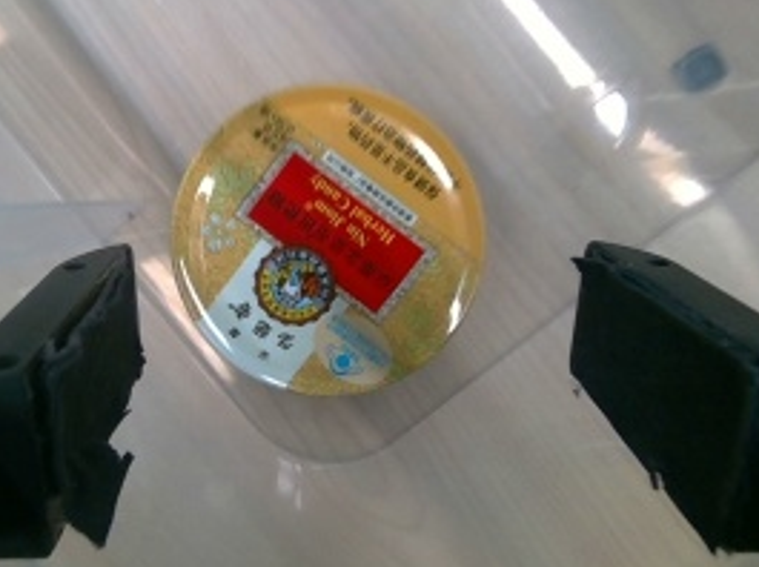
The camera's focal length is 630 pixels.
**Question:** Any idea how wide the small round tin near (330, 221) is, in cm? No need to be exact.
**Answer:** 7cm

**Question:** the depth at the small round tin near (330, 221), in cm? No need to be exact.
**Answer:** 14cm

